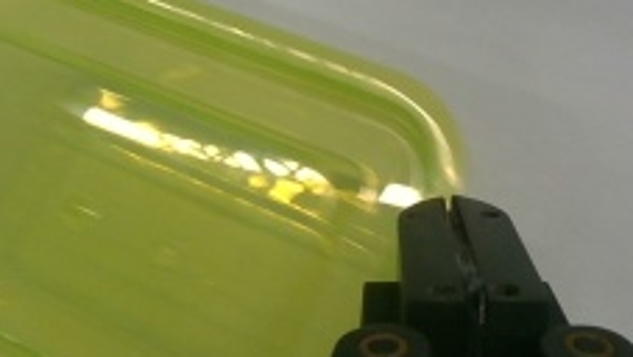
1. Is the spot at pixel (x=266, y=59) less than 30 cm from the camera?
Yep.
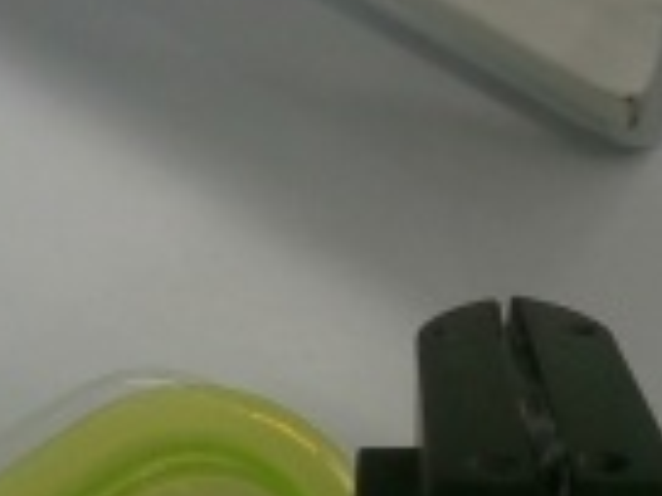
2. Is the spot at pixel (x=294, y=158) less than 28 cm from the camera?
Yep.
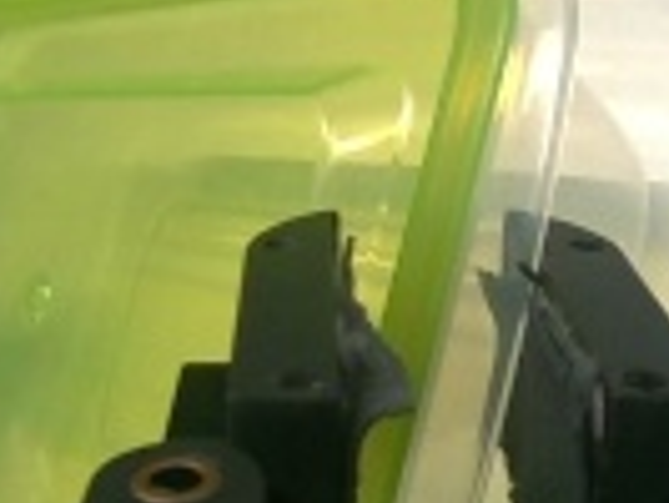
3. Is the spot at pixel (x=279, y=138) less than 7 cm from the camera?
Nope.
